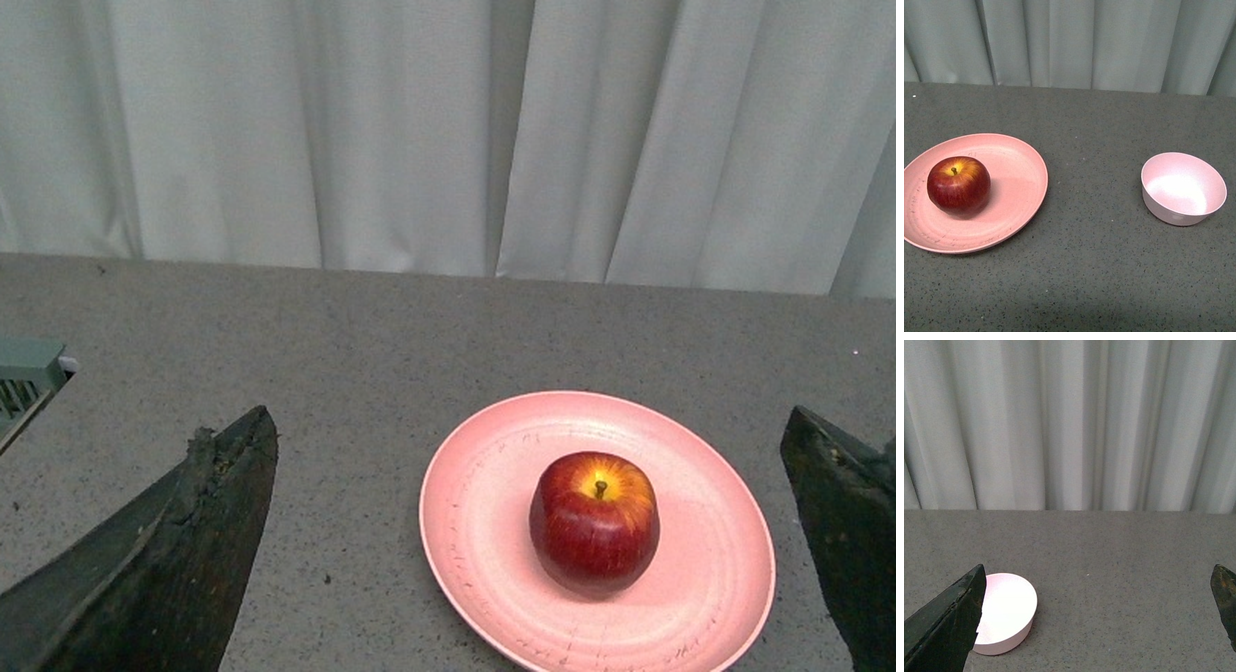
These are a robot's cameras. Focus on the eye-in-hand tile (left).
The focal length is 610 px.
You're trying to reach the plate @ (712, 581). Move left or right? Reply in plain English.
The plate @ (712, 581) is positioned to the gripper's right.
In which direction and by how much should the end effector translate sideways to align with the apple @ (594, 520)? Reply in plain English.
Laterally, the apple @ (594, 520) lies away from the gripper tips by 6.1 centimeters to the right.
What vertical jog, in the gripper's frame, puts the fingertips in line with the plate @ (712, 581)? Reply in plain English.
In end-effector coordinates, the vertical delta from the gripper's pointing axis to the plate @ (712, 581) is 27.2 centimeters down.
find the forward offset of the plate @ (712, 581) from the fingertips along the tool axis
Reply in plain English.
Only counting the approach direction, the plate @ (712, 581) is forward of the fingertip plane by 16.9 centimeters.
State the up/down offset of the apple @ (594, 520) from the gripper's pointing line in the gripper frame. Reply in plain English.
To bring the jaws onto the apple @ (594, 520) vertically in the wrist view, the gripper should travel 20.0 centimeters down.
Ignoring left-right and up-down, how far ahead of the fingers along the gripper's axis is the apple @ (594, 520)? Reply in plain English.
For the fingertips to be even with the apple @ (594, 520), the arm must advance 15.6 centimeters.
